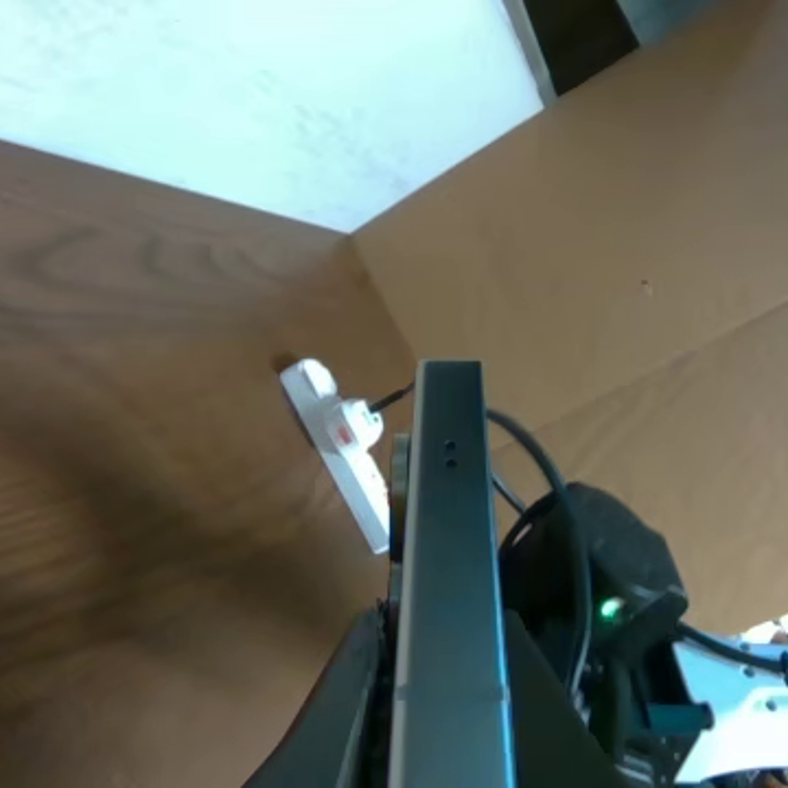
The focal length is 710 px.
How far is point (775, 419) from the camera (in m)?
0.983
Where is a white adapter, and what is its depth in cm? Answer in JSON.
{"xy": [340, 423], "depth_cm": 70.9}
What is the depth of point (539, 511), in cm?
29.8
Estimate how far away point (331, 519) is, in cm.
68.3
